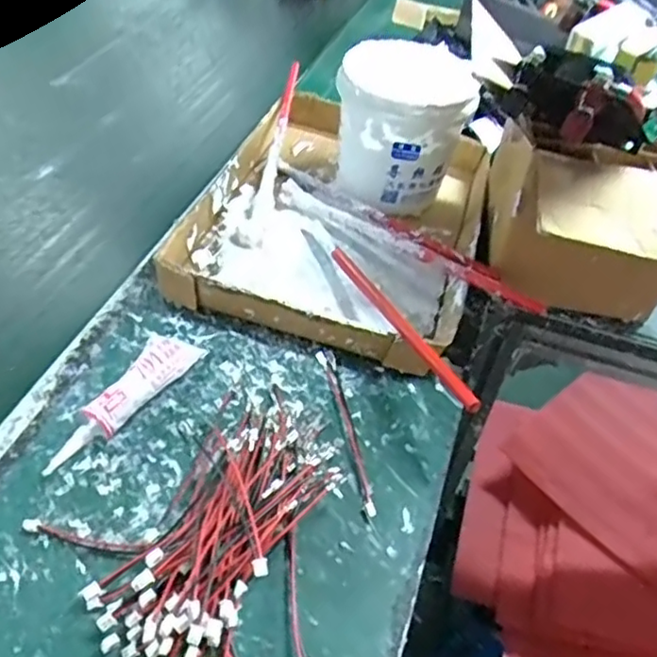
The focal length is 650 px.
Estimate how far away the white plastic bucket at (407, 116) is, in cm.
62.1
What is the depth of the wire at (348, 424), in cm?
45.5
